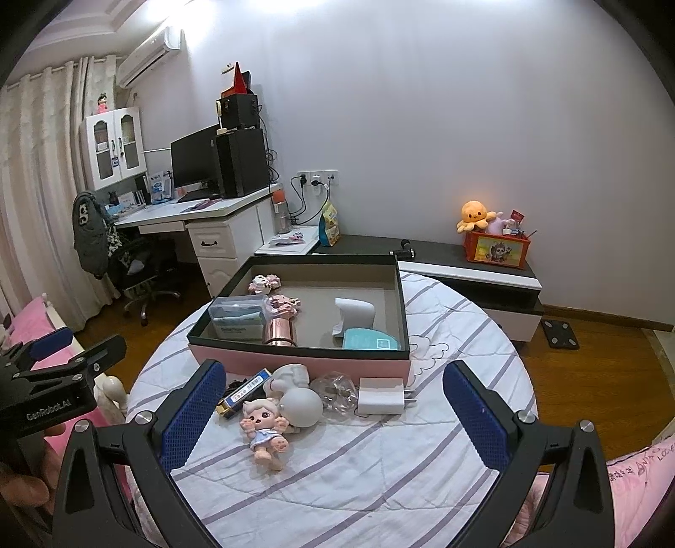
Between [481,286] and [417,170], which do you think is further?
[417,170]

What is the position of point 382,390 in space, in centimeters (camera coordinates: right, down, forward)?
(5.4, 10.9, 26.2)

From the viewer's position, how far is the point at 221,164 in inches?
45.64

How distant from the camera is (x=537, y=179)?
38.32 inches

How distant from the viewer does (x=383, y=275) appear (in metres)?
0.461

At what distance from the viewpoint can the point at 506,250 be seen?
1051mm

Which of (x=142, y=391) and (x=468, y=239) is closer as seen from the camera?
(x=142, y=391)

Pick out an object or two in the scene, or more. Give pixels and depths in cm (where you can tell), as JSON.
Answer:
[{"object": "pink box", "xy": [295, 357], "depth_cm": 28.0}, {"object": "white charger", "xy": [380, 396], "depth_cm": 25.5}, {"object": "copper cylinder", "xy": [279, 331], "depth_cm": 31.7}, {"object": "white holder", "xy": [355, 314], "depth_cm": 33.4}, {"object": "clear bag", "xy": [336, 388]}, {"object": "low dark cabinet", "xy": [464, 261], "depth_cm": 115.3}]

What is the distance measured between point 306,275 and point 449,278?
2.655 ft

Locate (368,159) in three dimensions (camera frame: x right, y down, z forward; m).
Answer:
(0.195, -0.692, 1.262)

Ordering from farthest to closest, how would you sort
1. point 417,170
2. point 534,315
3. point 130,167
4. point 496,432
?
point 130,167 > point 417,170 > point 534,315 > point 496,432

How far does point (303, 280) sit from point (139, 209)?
2.088m

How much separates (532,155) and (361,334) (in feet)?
4.586

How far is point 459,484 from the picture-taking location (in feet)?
0.550

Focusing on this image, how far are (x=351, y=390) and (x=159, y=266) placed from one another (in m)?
1.851

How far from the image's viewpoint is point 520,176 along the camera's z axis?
101.0 centimetres

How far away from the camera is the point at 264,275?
1.628 ft

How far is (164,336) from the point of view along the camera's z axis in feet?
4.715
